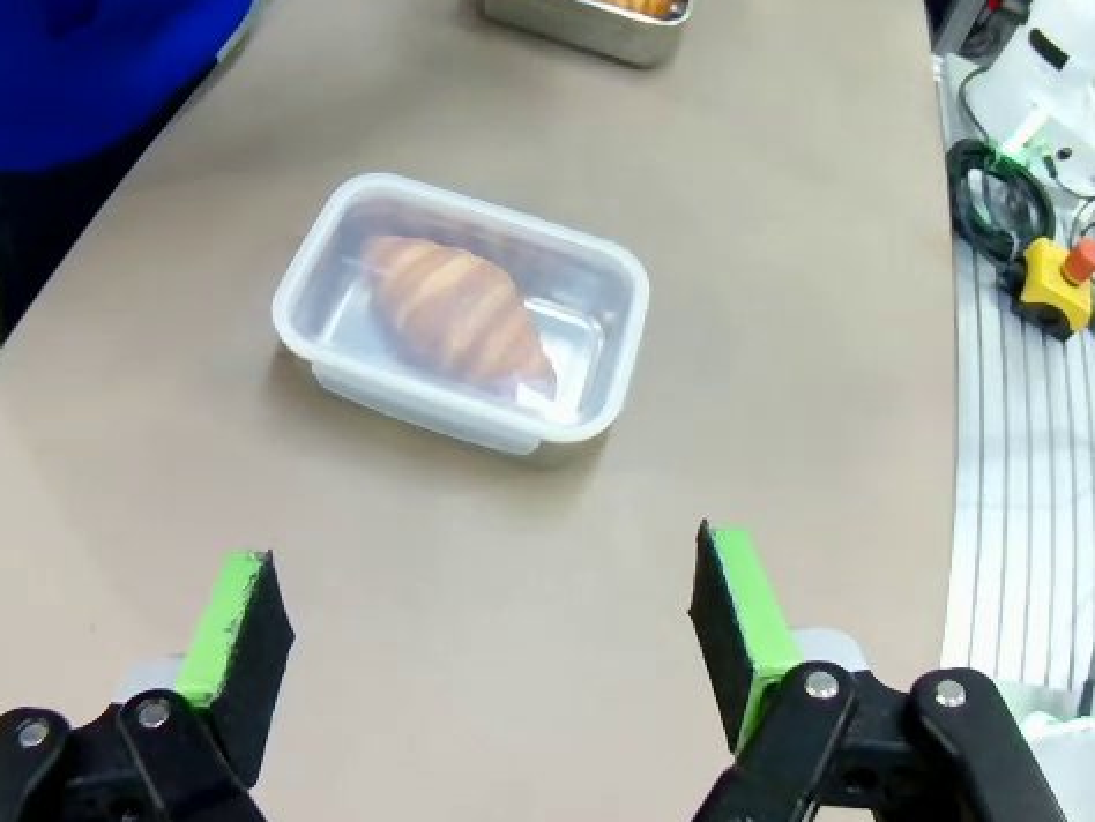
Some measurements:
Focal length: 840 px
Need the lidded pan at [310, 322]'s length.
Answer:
Around 196 mm long.
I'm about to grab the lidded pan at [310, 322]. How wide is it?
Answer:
133 mm or so.
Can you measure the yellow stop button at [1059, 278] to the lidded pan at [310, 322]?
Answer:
I get 730 mm.
